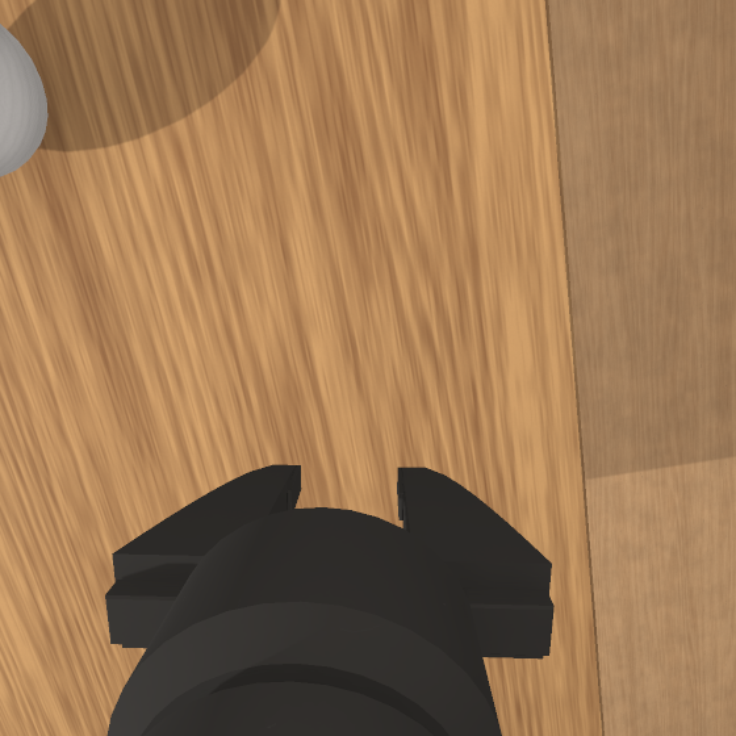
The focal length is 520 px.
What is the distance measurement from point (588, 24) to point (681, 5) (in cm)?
15.9

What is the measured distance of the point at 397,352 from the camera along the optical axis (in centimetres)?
22.5

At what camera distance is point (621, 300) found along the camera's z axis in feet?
3.382

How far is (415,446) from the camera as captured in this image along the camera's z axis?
0.236 meters

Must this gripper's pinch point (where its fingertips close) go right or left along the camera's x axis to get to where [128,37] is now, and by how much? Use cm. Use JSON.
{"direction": "left", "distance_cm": 8.3}

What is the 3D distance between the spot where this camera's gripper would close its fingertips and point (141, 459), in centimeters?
11.8

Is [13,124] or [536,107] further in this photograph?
[536,107]

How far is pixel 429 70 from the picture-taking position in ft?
0.644

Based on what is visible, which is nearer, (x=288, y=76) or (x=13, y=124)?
(x=13, y=124)

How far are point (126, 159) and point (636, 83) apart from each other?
1.015 metres

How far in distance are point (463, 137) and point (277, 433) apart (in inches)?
5.69

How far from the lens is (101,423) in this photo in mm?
234

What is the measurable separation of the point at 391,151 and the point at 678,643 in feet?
4.804

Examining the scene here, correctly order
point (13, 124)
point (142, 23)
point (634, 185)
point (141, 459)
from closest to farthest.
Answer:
1. point (13, 124)
2. point (142, 23)
3. point (141, 459)
4. point (634, 185)

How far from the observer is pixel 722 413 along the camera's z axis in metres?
1.090

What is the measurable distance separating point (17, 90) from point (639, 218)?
3.447ft

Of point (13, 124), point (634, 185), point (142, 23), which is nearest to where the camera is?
point (13, 124)

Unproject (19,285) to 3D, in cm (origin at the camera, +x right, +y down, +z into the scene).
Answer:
(-14.5, -3.4, 21.9)

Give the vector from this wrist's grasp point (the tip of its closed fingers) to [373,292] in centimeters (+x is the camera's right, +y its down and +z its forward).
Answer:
(0.9, -6.7, 4.7)

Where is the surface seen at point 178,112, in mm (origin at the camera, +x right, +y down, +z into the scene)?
(-73, -98, 201)

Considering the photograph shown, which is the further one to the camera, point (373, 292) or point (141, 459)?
point (141, 459)

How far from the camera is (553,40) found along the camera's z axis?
2.998ft

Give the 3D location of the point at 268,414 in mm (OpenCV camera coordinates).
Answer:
(-44, 21, 233)

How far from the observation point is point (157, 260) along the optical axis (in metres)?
0.216

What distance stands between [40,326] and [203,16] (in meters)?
0.140

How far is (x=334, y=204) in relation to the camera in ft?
0.686
